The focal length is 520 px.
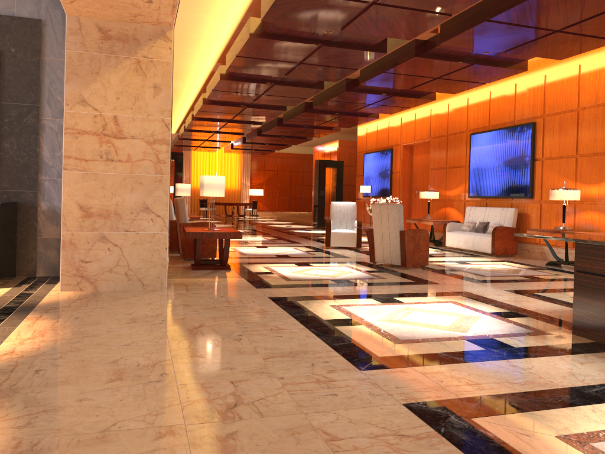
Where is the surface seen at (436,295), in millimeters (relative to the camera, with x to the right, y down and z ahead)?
(1430, 955, 5569)

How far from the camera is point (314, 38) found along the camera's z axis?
25.4 feet

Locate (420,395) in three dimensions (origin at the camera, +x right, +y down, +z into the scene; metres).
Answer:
(0.60, 0.96, 2.67)

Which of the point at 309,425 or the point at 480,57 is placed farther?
the point at 480,57

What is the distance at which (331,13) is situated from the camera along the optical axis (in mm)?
6453

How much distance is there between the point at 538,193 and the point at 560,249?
1147 millimetres

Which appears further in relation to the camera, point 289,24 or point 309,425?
point 289,24

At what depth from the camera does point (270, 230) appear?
16.5m

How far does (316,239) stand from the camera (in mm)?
13258

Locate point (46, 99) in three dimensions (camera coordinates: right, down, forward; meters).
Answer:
(-2.98, -1.25, 6.10)

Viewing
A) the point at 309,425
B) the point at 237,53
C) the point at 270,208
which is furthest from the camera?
the point at 270,208

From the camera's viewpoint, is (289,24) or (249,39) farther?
(249,39)

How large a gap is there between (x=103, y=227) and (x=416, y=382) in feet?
12.0

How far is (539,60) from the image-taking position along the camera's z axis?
9943 millimetres

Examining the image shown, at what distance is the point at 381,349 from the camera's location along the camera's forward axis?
11.4ft

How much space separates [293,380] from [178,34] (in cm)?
901

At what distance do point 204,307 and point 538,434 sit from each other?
3.07 metres

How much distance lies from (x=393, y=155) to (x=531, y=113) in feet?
18.8

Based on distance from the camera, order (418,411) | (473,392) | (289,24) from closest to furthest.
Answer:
(418,411)
(473,392)
(289,24)

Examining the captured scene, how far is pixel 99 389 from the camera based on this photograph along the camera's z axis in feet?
8.59

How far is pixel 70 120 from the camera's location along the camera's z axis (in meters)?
5.19

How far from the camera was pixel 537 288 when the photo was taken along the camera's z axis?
6241mm

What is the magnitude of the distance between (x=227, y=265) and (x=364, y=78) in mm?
4910
